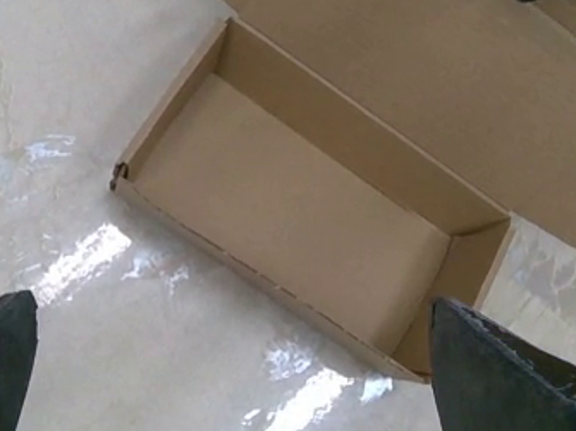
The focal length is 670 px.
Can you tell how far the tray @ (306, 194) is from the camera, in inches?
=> 14.7 inches.
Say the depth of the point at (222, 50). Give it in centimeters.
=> 34.8 centimeters.
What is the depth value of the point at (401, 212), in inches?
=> 15.3 inches.
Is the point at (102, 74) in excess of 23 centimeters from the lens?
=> Yes.
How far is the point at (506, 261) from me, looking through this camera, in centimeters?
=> 40.5 centimeters.
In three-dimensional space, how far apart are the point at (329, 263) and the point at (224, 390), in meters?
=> 0.088 meters.
